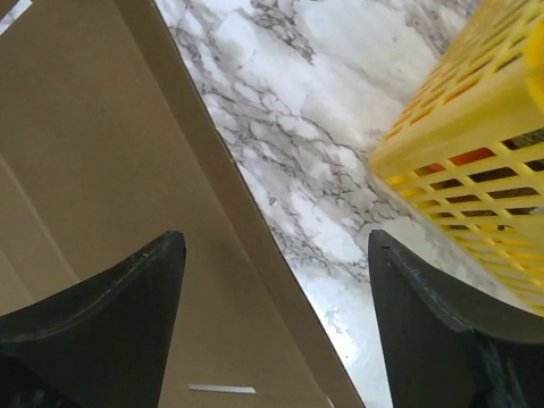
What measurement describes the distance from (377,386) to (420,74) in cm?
26.2

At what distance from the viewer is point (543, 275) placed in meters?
0.290

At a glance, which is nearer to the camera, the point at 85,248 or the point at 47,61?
the point at 47,61

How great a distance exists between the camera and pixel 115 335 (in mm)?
92

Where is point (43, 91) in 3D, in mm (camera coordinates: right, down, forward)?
(-95, -47, 187)

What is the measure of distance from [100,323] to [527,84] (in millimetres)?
142

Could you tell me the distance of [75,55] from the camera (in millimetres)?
167

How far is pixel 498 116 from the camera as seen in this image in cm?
17.9

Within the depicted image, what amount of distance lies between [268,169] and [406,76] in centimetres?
14.9

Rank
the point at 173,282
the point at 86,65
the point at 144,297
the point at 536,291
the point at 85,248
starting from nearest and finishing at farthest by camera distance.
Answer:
1. the point at 144,297
2. the point at 173,282
3. the point at 86,65
4. the point at 85,248
5. the point at 536,291

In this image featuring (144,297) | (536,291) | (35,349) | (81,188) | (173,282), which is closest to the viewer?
(35,349)

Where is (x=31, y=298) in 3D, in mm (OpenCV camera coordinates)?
(-146, 57, 278)

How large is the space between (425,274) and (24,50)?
176 millimetres

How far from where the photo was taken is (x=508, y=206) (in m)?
0.239

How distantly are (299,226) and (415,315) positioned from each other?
0.847 ft

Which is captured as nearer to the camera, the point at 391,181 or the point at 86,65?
the point at 86,65

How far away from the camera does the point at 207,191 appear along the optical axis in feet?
0.542

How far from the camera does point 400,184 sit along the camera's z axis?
330mm

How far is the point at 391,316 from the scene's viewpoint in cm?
11.0

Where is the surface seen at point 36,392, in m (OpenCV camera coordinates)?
(-0.033, 0.026, 0.065)

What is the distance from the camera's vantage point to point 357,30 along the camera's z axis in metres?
0.370

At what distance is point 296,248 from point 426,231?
113 mm

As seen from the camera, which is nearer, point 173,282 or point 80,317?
point 80,317
